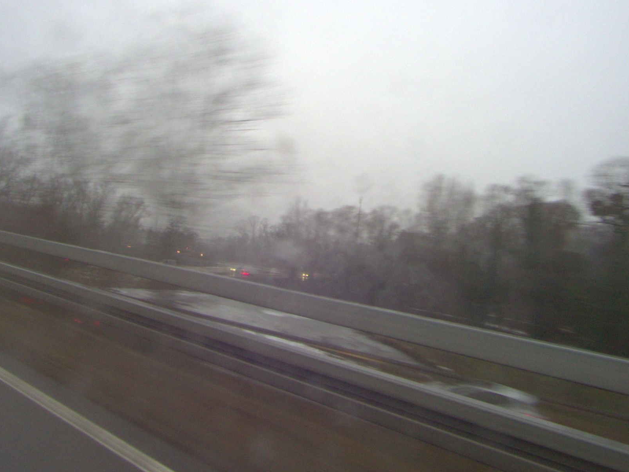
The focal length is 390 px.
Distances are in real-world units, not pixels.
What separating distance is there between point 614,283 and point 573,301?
14.3 feet

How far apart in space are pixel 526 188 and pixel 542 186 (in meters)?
3.05

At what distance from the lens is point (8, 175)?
51.2 feet

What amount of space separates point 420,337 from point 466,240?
1377cm

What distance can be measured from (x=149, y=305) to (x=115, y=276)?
19.9 feet

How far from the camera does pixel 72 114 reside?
40.4 ft

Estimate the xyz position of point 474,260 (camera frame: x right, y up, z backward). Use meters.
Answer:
(21.17, -3.15, -52.59)

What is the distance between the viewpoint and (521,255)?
144 feet

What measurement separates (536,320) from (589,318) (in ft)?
20.8

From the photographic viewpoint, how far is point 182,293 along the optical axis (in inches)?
156

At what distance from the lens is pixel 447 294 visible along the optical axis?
53.9 m

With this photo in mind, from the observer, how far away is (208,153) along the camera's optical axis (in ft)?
34.2

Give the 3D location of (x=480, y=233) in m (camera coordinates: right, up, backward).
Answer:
(21.46, 0.29, -51.38)

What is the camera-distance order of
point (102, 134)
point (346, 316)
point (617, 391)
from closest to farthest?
point (102, 134), point (617, 391), point (346, 316)

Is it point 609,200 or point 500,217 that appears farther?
point 500,217

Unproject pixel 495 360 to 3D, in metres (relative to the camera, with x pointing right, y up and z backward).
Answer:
(18.22, -12.06, -39.74)

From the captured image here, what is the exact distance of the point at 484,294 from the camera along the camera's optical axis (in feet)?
176

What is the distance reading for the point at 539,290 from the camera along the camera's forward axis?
142ft

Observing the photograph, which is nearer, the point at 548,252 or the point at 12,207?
the point at 12,207

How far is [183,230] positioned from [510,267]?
42666 millimetres

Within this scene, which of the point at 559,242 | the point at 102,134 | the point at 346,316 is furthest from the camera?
the point at 346,316

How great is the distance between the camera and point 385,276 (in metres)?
72.7
